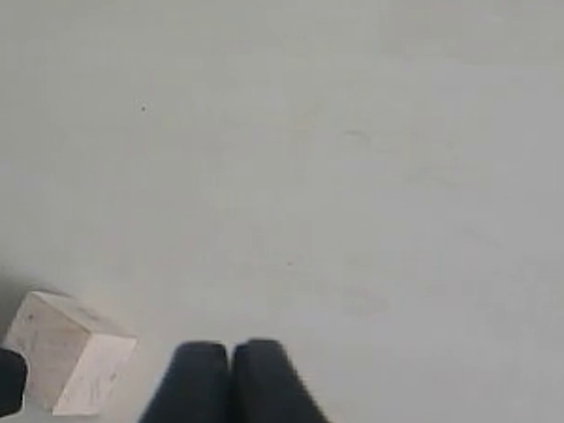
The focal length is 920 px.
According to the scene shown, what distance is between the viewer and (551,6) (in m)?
0.39

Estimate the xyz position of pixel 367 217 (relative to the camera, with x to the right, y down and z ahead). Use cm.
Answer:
(3.6, 0.2, 39.7)

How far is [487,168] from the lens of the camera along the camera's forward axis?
382 mm

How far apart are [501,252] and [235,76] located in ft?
0.48

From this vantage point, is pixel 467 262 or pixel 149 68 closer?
pixel 467 262

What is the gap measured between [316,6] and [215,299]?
0.468 feet

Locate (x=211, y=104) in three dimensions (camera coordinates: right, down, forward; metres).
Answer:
(-0.034, -0.051, 0.437)

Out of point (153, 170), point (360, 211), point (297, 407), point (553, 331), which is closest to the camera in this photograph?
point (297, 407)

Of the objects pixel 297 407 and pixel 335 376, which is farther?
pixel 335 376

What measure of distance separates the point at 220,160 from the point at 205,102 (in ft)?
0.10

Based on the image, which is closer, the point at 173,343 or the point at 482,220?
the point at 482,220

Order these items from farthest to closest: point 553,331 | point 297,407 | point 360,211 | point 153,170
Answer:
point 153,170, point 360,211, point 553,331, point 297,407

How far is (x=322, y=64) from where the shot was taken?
419 millimetres

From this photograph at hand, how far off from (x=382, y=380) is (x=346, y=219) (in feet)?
0.22

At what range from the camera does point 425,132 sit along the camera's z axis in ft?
1.29

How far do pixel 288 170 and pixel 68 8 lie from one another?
0.16m

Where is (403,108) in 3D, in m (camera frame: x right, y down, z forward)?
(0.052, -0.045, 0.401)

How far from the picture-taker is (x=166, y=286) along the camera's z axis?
1.398 ft

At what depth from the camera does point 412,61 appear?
1.324ft

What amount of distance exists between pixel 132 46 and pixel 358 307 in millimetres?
178

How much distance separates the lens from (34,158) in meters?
0.47

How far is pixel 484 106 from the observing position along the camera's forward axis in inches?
15.26

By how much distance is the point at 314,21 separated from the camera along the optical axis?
425 mm
